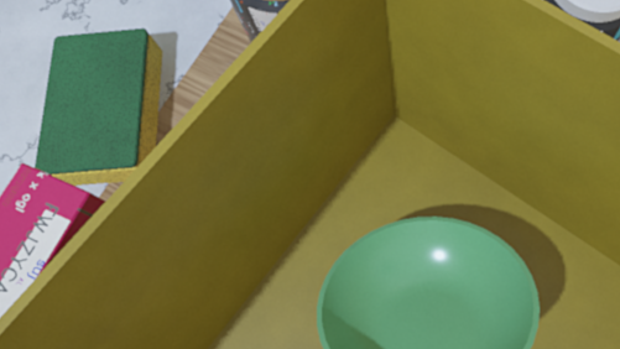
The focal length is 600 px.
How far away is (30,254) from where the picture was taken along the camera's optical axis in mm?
271

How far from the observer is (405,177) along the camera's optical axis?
0.441 meters

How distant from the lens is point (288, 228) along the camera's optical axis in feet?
1.361

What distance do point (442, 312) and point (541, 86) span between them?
0.504ft

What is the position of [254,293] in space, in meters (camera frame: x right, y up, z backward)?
(-0.037, -0.082, -0.434)

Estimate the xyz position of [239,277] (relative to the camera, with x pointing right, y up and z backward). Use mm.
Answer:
(-43, -64, -393)

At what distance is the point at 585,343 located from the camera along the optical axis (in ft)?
1.271

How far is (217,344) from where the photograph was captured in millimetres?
428

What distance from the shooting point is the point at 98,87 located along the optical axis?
1.534ft

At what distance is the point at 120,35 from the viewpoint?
479 millimetres

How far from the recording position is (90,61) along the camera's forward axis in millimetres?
476

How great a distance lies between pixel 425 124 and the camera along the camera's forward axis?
427mm

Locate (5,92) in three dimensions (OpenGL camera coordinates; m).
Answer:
(-0.248, 0.069, -0.522)
